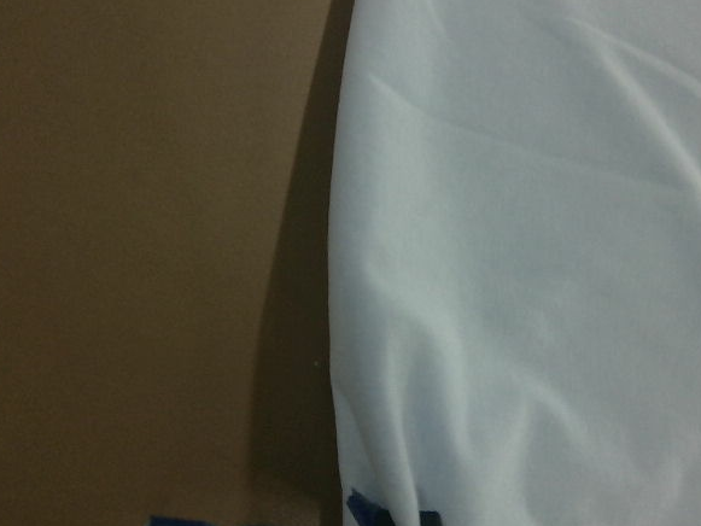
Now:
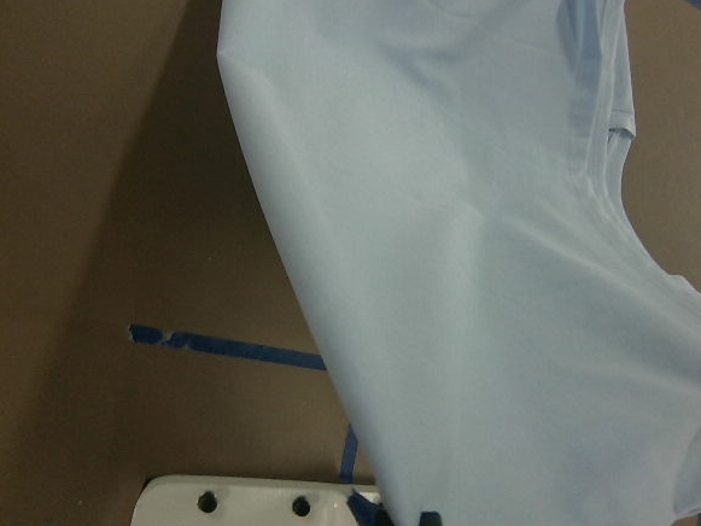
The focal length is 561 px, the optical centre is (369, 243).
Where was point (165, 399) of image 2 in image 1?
out of view
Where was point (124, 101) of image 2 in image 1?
[156, 41]
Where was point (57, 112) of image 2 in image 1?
[16, 55]
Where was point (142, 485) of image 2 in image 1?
out of view
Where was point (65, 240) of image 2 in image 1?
[18, 326]
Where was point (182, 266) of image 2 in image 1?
[262, 374]
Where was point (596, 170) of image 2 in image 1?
out of view
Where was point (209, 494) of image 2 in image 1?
out of view
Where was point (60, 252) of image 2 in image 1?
[6, 353]
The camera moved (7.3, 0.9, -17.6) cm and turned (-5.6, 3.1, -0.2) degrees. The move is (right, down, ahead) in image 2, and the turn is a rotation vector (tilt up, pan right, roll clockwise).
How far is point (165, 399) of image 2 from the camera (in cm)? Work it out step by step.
In image 1: out of view, so can't triangulate
Estimated depth ≈ 33.9 cm
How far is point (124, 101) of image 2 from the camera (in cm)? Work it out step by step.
In image 1: (156, 41)
Lens distortion: small
With the camera's turn undone = (156, 41) rotated by (5.6, -3.1, 0.2) degrees = (111, -30)
Parallax in y = -30 − 101 = -131 px
Pixels from centre = -30 − 243 = -273 px
Depth = (focal length × move down − pixels from centre × move ahead) ÷ parallax = (561 × 0.9 − (-273) × (-17.6)) ÷ (-131) = (504.9 − 4804.8) ÷ (-131) = -4299.9 ÷ (-131) = 32.8 cm
